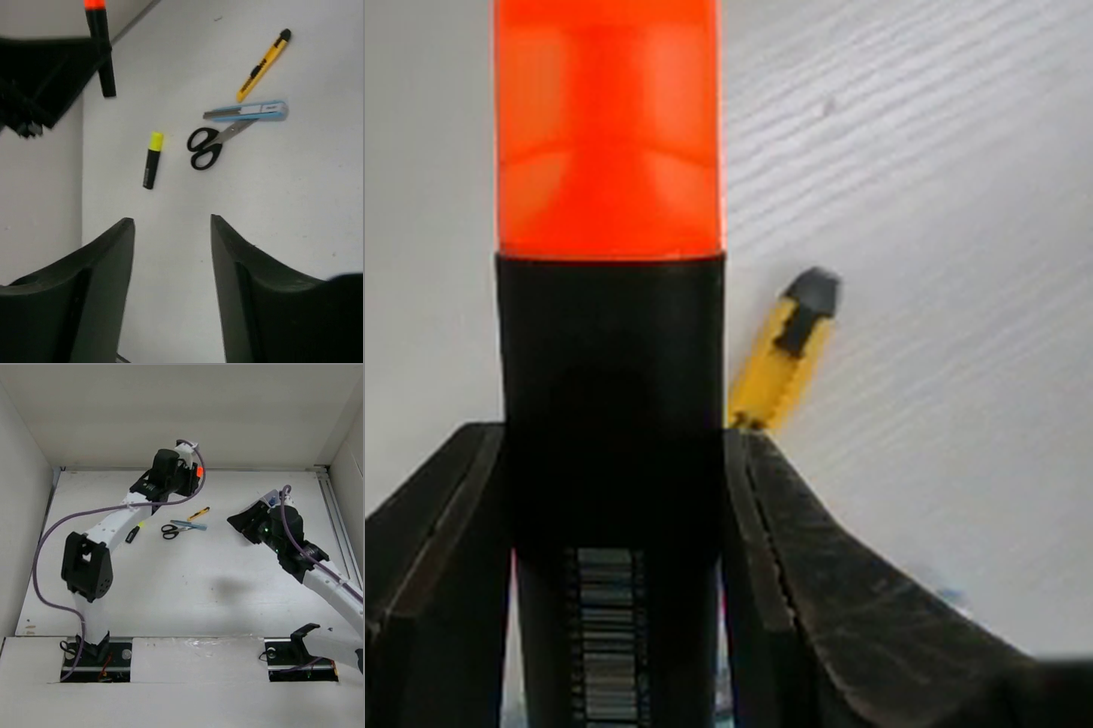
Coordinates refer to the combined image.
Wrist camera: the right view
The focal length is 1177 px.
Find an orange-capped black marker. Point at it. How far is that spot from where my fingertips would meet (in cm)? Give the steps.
Where the fingertips would meet: pixel (617, 453), depth ~ 14.9 cm
Orange-capped black marker: pixel (603, 342), depth ~ 13.2 cm
Forward = object depth - fingertip depth = 13.2 - 14.9 = -1.7 cm
Right of the fingertips ~ -0.1 cm
Down from the fingertips ~ -1.4 cm
Straight-line distance = sqrt(forward**2 + right**2 + down**2) = sqrt((-1.7)**2 + (-0.1)**2 + (-1.4)**2) = 2.2 cm
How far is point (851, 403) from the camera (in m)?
0.303
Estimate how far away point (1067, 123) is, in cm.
30.9
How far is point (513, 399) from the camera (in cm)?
13.7
